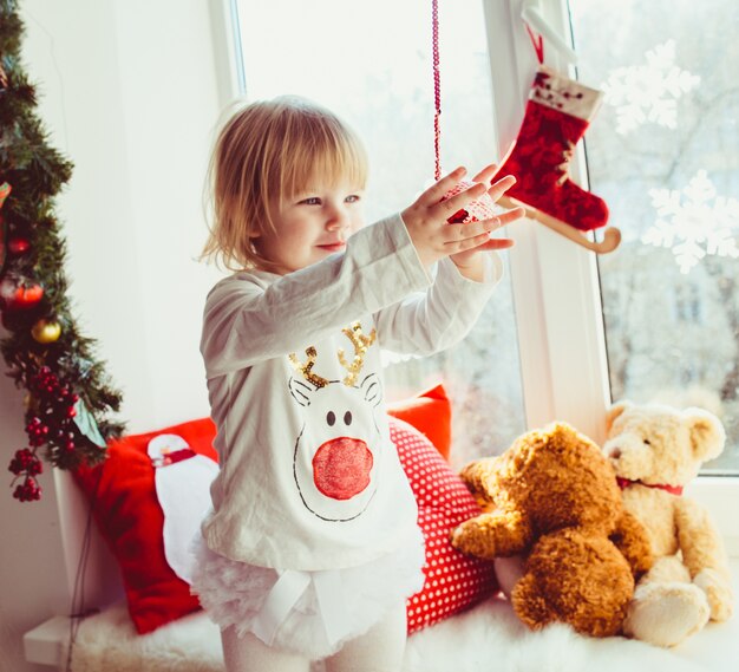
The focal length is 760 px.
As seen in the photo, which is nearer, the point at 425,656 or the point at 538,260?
the point at 425,656

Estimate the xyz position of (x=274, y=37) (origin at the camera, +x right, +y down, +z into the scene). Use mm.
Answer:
(-220, -690, 1769)

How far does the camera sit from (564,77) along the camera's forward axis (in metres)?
1.35

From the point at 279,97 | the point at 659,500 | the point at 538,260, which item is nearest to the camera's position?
the point at 279,97

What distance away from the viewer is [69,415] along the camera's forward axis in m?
1.19

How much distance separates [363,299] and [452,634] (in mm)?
587

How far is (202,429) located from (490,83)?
2.89 ft

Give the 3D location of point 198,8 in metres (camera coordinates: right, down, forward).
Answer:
(-0.40, -0.76, 1.79)

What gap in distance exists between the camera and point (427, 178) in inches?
63.3

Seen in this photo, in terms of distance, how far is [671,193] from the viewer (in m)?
1.37

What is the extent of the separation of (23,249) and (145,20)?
2.27ft

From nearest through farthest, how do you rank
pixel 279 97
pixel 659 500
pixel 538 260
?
pixel 279 97 → pixel 659 500 → pixel 538 260

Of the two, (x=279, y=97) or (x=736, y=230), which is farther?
(x=736, y=230)

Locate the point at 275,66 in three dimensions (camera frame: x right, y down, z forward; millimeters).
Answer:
(-217, -622, 1769)

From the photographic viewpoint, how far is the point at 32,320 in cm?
119

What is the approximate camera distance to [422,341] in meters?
1.05

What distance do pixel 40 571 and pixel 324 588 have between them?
69 centimetres

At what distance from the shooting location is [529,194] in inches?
54.7

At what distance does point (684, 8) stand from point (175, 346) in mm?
1146

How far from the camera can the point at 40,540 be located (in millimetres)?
1335

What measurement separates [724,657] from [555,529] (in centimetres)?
27

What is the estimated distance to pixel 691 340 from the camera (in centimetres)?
138

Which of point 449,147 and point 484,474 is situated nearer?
point 484,474
